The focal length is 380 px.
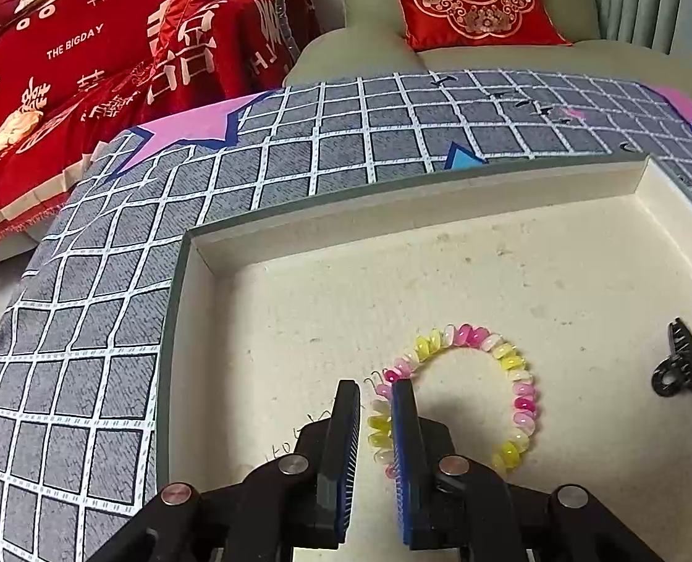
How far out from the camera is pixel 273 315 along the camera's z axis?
0.594 ft

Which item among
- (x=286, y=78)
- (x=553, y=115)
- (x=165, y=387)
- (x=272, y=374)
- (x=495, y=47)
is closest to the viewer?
(x=165, y=387)

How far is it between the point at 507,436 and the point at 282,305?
118 millimetres

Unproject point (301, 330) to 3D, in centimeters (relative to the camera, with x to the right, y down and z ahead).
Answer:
(-2.0, 2.3, 17.3)

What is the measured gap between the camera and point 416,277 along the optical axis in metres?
0.183

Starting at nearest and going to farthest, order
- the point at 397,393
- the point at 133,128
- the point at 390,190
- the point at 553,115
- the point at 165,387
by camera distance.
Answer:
the point at 397,393 → the point at 165,387 → the point at 390,190 → the point at 553,115 → the point at 133,128

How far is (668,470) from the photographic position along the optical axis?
0.100 metres

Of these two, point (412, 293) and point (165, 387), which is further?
point (412, 293)

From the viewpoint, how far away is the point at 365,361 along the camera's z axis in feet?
0.520

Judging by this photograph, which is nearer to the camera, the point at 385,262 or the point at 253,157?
the point at 385,262

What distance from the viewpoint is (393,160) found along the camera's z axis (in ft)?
0.831

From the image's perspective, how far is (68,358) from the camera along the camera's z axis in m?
0.186

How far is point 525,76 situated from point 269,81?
51.6 cm

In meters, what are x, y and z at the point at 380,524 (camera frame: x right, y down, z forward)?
(0.011, 0.086, 0.116)

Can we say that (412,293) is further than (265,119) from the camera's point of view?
No

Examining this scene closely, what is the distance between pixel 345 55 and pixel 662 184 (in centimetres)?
54.6

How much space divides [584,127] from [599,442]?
270 millimetres

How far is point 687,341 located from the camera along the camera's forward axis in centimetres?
11.8

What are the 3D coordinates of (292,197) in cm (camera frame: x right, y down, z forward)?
(-3.5, -5.4, 24.2)

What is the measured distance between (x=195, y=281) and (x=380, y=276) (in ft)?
0.300

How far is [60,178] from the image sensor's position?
785mm

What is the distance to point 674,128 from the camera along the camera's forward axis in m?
0.268

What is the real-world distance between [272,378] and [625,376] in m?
0.158
